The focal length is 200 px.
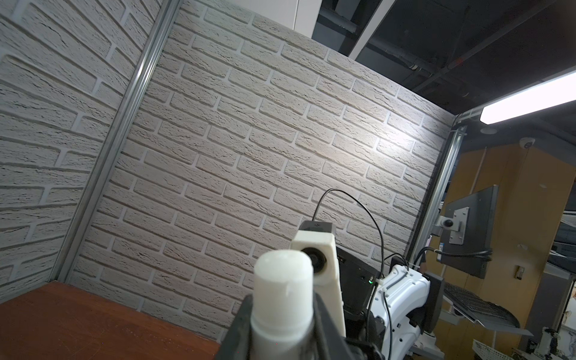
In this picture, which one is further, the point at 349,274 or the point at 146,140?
the point at 146,140

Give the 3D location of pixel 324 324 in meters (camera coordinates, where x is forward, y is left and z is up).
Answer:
(0.074, -0.015, -0.047)

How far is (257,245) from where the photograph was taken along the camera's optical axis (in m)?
0.665

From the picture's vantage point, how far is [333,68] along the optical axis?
2.198ft

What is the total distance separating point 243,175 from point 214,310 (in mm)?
417

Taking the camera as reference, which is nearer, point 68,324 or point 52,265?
point 68,324

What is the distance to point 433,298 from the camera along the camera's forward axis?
14.91 inches

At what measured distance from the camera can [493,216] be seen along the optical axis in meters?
0.529

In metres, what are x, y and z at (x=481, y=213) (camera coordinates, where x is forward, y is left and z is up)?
(0.564, -0.555, -0.066)

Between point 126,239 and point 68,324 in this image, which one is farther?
point 126,239

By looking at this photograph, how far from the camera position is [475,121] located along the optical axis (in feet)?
2.120

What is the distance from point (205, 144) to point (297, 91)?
337mm

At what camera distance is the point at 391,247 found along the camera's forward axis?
0.708 m

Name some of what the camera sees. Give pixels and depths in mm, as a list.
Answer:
- upright white stick [282, 290]: 70 mm

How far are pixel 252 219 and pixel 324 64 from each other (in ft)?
1.749

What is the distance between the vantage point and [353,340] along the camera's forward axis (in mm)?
166

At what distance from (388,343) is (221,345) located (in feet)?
1.387

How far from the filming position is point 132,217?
636 millimetres
